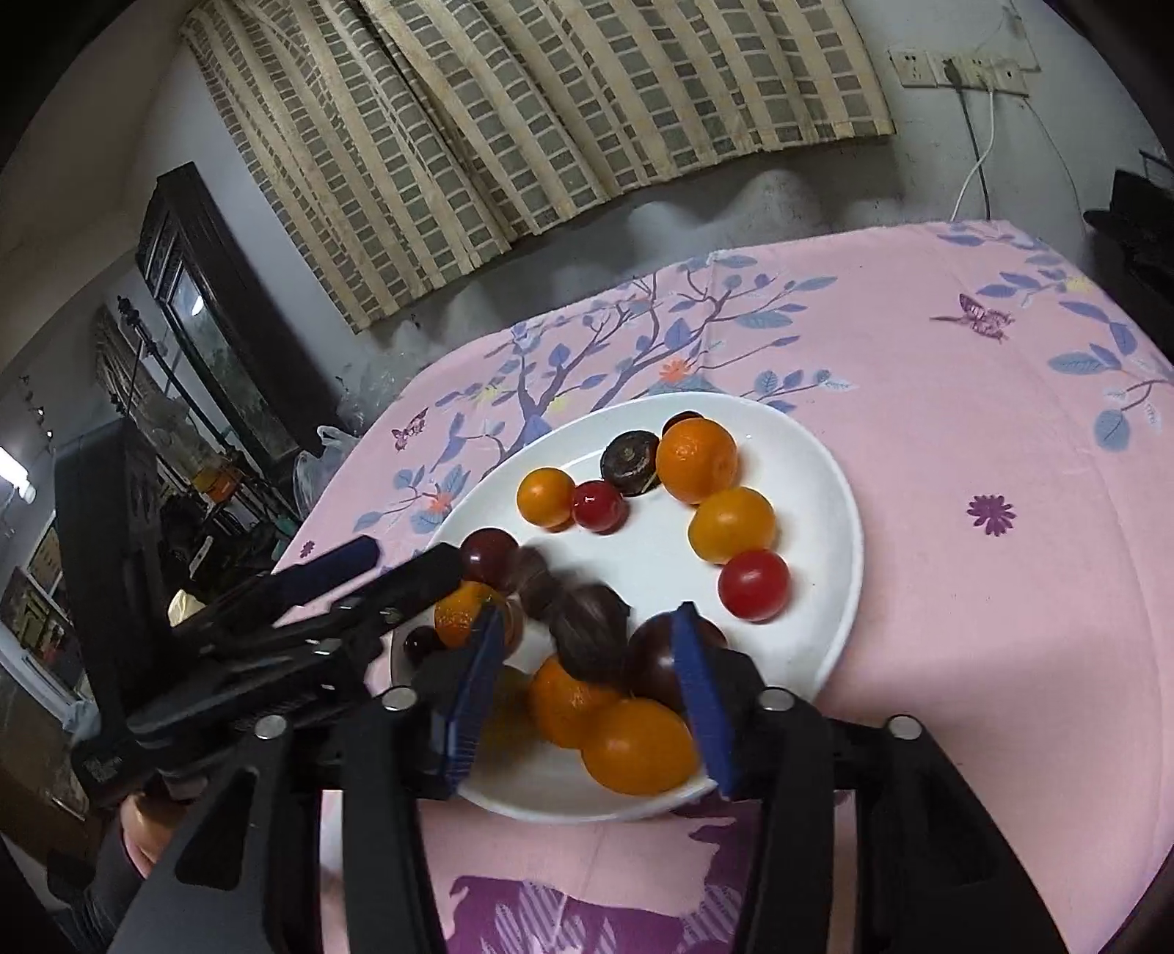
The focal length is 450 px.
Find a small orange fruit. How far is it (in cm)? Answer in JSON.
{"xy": [698, 452], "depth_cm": 22.2}
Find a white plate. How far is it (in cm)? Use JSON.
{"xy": [646, 561], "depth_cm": 24.0}
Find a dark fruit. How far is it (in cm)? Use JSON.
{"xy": [629, 459], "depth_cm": 27.3}
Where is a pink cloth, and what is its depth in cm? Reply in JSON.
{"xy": [968, 588], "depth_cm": 14.0}
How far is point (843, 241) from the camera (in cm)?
37.9
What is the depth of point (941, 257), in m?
0.290
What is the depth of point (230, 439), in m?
1.639
